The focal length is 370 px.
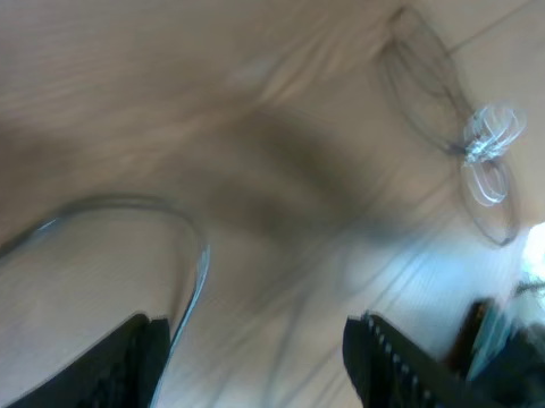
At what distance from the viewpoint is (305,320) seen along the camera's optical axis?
0.357m

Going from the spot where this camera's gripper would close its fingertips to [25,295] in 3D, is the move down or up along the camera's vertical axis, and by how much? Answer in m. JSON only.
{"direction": "down", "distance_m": 0.025}

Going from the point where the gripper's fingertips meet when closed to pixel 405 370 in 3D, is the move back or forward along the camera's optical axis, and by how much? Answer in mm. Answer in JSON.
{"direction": "back", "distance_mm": 27}

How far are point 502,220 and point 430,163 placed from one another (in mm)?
216

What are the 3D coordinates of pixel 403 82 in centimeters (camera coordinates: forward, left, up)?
(62.4, -21.9, 20.4)

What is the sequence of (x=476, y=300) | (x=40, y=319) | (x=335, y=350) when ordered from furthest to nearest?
(x=476, y=300), (x=335, y=350), (x=40, y=319)

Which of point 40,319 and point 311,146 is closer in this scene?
point 40,319

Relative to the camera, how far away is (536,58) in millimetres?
668

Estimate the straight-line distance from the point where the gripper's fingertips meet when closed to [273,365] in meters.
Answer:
0.250

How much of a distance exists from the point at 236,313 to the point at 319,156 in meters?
0.213

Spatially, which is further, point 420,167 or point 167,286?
point 420,167

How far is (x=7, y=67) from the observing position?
0.864 feet

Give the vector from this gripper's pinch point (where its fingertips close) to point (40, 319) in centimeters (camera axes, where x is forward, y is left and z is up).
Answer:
(13.6, 14.6, -4.1)

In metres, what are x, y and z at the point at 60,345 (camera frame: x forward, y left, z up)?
(0.233, 0.138, -0.092)

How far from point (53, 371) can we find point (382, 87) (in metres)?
0.547

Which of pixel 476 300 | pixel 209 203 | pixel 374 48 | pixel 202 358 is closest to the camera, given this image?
pixel 202 358

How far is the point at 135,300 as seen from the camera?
0.269 m

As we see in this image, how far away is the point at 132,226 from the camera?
0.932 ft

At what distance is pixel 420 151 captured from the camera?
0.587 meters

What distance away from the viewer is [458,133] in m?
0.690

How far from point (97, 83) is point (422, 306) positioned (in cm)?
44.2

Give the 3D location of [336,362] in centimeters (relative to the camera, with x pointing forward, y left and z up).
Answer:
(36.4, -6.3, -15.6)

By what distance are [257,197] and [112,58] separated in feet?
0.596

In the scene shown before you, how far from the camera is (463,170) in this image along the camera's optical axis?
65.7 centimetres

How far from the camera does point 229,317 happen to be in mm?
310

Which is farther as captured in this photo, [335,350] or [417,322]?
[417,322]

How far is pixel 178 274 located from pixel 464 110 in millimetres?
682
